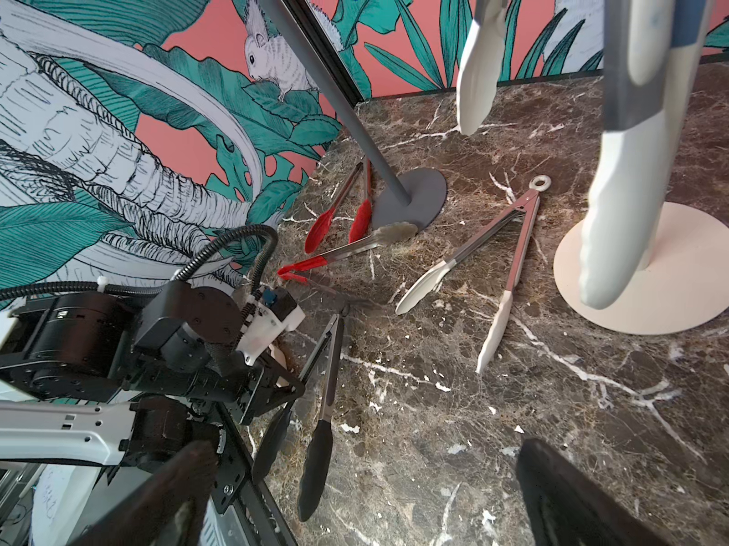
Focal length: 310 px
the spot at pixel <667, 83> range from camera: 0.11 m
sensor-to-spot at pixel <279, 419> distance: 0.43 m
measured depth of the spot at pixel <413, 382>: 0.38 m
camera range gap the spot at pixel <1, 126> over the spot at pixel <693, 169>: 0.14 m
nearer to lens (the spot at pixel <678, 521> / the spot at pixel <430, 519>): The spot at pixel <678, 521>
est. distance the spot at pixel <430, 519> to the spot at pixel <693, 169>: 0.43 m
